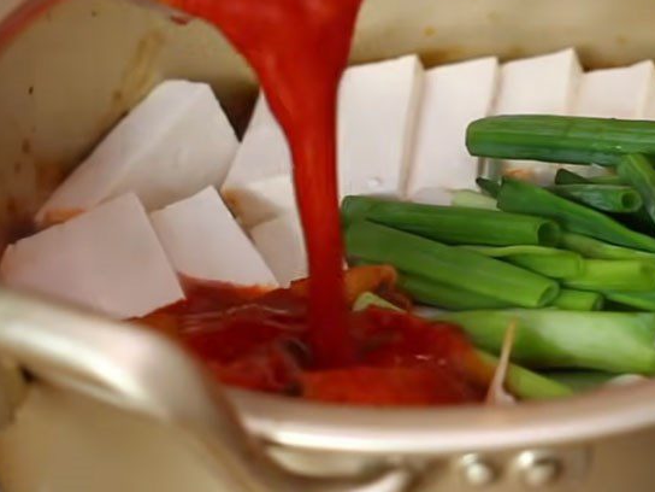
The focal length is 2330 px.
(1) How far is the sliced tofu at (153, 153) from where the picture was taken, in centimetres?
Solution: ~53.2 cm.
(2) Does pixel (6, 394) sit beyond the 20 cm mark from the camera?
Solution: Yes.
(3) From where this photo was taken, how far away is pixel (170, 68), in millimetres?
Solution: ~549 mm.
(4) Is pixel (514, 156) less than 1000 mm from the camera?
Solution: Yes.
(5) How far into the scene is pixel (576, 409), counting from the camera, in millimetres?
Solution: ~373 mm.
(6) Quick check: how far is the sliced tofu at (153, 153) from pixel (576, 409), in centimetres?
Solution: ~18.6 cm.
